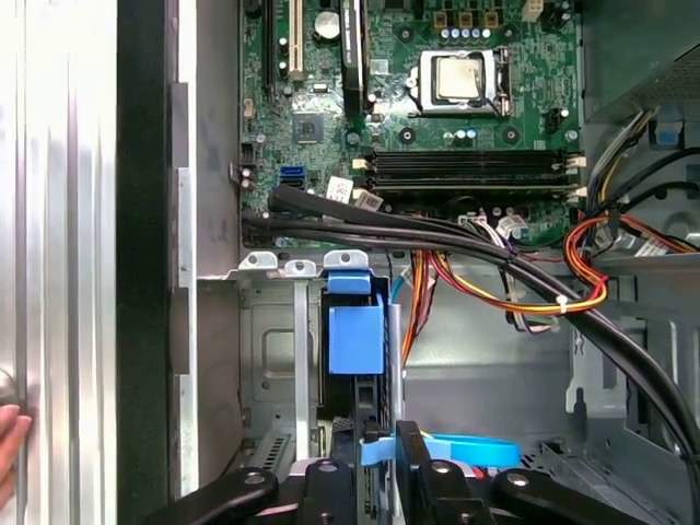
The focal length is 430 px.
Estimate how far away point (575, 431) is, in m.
0.32
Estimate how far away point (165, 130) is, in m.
0.15
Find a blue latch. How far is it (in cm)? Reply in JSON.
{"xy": [475, 451], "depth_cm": 15.9}
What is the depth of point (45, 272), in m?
0.33
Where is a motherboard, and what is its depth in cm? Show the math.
Position in the image: (395, 106)
Edge pixels: (240, 111), (578, 121)
Span in pixels = sqrt((578 - 240)**2 + (121 - 111)**2) = 338 px
Actual span ~ 24.4 cm
Depth = focal length * actual span / span in pixels = 430 * 24.4 / 338 = 31.0 cm
